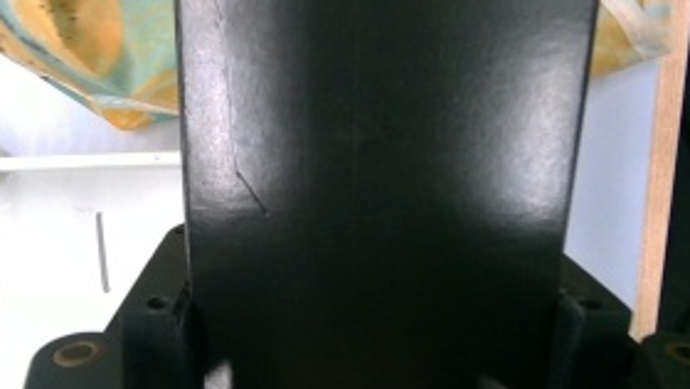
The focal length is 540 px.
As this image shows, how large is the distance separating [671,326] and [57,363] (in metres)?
0.319

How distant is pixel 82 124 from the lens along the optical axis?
214 mm

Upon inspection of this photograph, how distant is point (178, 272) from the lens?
83 millimetres

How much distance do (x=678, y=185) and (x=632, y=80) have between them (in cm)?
12.5

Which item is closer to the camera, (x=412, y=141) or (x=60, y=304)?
(x=412, y=141)

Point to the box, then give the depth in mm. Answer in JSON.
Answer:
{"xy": [385, 215], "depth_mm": 74}

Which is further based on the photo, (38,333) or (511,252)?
(38,333)

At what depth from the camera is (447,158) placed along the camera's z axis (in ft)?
0.241

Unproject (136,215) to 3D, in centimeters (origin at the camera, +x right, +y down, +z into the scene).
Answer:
(-8.7, 0.9, 21.5)

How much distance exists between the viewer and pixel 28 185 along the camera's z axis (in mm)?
216

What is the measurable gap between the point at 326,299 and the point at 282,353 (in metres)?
0.011

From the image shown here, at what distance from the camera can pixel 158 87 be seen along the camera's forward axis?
5.26 inches

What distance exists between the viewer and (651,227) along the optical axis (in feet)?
0.708

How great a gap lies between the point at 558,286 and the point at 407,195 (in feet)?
0.083

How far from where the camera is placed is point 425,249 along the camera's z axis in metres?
0.075

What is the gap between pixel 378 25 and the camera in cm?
7.0

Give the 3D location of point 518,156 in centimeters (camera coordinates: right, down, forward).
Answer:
(2.3, -0.5, 7.4)

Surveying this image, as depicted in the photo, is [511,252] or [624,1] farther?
[624,1]
